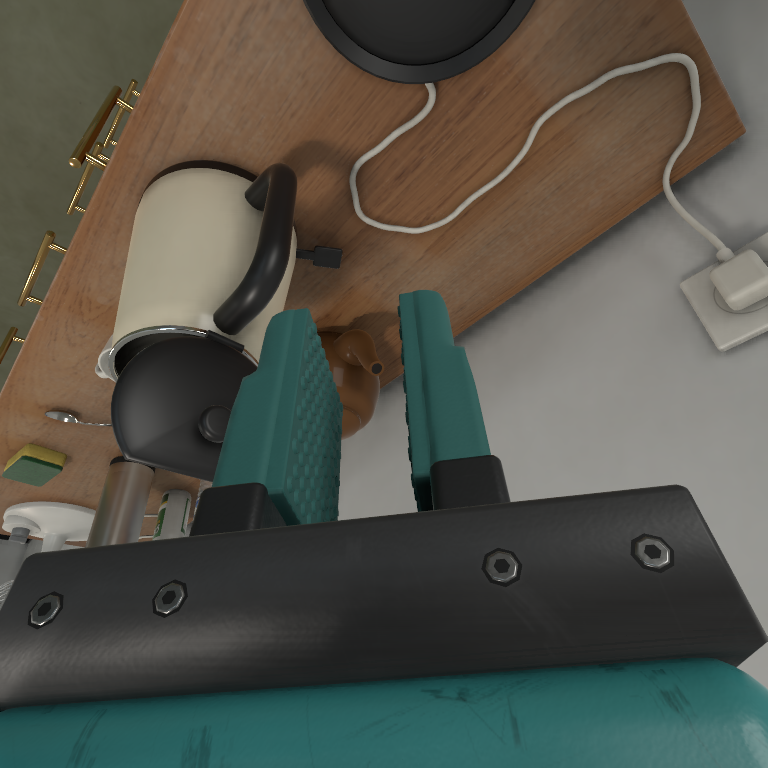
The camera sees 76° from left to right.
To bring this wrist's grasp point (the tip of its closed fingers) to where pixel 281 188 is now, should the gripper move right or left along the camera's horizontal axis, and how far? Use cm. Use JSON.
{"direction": "left", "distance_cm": 7.5}

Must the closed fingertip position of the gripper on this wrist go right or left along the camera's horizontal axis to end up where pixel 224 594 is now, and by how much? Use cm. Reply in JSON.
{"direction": "left", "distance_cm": 1.6}

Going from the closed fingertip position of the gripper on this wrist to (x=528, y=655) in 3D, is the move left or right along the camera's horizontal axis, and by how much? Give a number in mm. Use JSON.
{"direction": "right", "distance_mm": 20}

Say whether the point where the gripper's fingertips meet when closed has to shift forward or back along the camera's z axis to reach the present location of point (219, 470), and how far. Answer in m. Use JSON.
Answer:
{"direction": "back", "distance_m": 0.044}

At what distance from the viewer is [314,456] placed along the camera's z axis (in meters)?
0.10

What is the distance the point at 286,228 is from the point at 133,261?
0.473 ft

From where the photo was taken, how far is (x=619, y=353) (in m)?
0.50

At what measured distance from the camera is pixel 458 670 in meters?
0.06

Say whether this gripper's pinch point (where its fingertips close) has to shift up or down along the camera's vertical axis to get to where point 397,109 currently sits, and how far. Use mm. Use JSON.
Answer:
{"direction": "up", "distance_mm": 233}

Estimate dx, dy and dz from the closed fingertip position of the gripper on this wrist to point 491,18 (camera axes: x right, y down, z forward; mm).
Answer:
(84, -265, 233)

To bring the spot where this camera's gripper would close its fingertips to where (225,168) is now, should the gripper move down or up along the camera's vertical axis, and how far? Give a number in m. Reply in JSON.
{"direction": "up", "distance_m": 0.190}

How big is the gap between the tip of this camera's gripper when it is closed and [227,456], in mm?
53

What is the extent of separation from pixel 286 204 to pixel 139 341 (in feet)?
0.64

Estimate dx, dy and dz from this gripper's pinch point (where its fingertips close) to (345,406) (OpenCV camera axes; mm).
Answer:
(-42, 35, 462)

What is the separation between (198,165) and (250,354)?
7.73 inches

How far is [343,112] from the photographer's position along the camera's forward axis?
428 millimetres

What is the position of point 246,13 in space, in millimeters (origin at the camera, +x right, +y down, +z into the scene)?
(-103, -277, 366)

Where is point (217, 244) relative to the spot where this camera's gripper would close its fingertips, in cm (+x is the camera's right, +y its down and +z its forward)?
(-13.2, -10.7, 27.1)

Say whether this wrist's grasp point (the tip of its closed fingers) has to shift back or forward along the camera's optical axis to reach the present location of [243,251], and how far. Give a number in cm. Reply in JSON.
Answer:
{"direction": "forward", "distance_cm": 28.3}

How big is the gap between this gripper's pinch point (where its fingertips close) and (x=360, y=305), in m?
0.49
